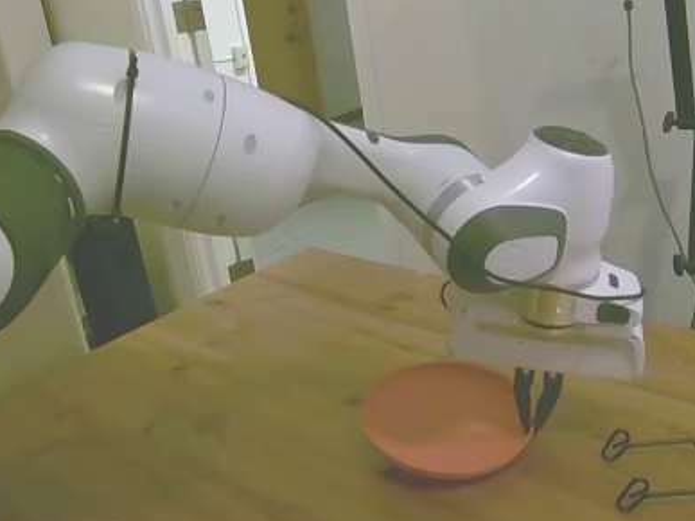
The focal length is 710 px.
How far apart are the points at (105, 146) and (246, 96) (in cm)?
9.4
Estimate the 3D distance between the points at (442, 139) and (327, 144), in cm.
13.9
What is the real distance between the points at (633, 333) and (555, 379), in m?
0.10
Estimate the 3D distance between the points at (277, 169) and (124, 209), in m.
0.10
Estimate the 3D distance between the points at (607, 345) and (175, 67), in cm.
48.0
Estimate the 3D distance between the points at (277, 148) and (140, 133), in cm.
8.4
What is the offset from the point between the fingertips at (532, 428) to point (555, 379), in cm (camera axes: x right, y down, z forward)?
1.6, -6.7, -4.8
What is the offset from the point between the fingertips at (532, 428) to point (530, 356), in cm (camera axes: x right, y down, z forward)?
-1.2, -9.5, -6.3
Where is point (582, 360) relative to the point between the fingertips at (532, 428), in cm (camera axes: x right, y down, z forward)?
3.7, -9.5, -7.3
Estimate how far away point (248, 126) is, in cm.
45.1
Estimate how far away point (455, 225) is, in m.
0.57
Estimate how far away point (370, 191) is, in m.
0.65
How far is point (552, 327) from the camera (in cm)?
67.5
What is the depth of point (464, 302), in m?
0.70
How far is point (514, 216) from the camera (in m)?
0.57
